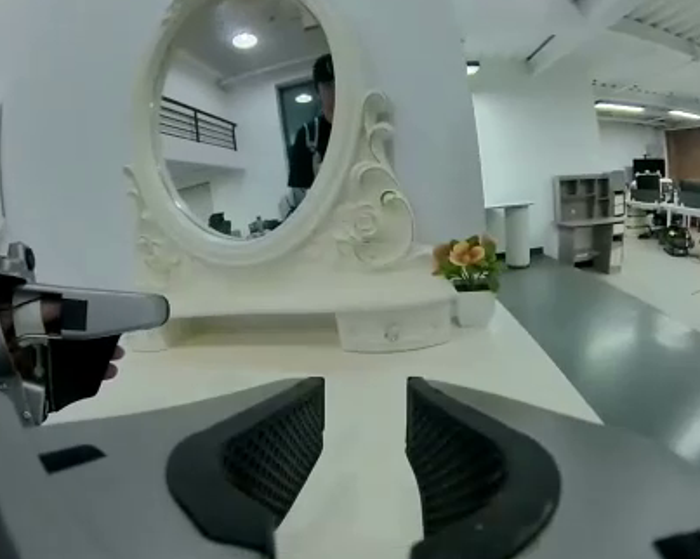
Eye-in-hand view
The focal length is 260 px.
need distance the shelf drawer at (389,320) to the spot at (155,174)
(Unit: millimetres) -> Estimated: 592 millimetres.
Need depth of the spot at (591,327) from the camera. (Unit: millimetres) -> Depth: 1357 millimetres.
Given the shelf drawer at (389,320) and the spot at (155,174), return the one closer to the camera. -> It looks like the shelf drawer at (389,320) is nearer.
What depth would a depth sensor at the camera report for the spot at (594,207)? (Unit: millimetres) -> It's about 2577 millimetres away.
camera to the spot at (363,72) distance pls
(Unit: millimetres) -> Its depth is about 375 millimetres.
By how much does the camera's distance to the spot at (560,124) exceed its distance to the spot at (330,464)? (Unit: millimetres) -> Close to 2162 millimetres.
